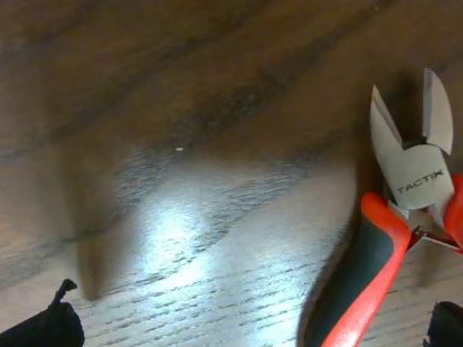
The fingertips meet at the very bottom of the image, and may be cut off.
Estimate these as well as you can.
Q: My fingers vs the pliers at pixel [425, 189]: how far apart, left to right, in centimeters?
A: right 3.9
